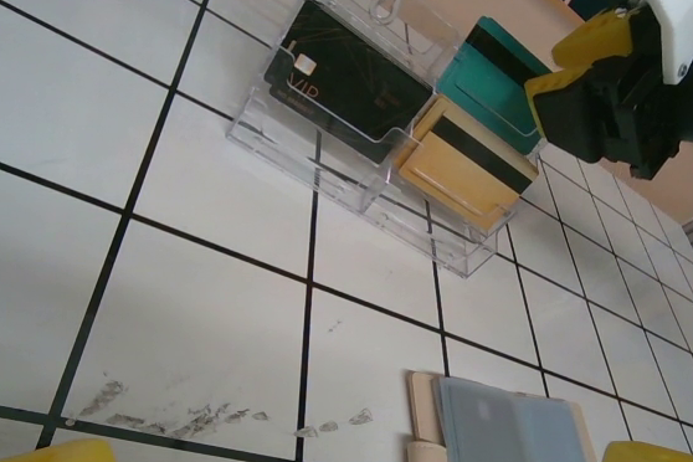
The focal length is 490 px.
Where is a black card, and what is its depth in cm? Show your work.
Position in the image: (371, 96)
Endpoints: (283, 41), (406, 124)
Size in the image = sqrt((406 - 283)^2 + (124 - 41)^2) = 148 px
Actual size: about 9.1 cm
Distance from the camera = focal length * actual size / size in the image = 490 * 9.1 / 148 = 30.1 cm
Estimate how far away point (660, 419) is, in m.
0.435
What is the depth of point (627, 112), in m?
0.245
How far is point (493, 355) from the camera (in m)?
0.339
